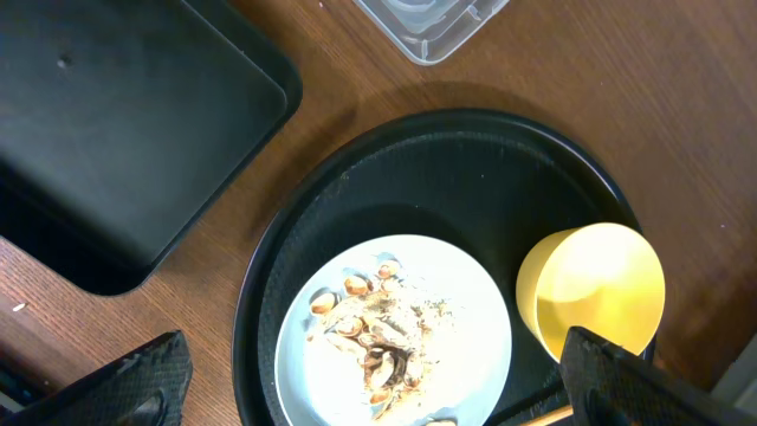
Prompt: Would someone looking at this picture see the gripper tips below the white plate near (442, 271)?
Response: yes

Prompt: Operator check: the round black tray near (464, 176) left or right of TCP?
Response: right

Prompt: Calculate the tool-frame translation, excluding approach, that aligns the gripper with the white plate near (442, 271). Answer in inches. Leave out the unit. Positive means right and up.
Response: (2.0, -4.2)

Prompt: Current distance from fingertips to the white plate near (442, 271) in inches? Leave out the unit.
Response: 8.8

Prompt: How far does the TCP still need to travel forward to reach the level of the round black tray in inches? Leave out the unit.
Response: 9.0

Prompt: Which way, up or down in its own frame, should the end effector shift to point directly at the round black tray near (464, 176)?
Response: down

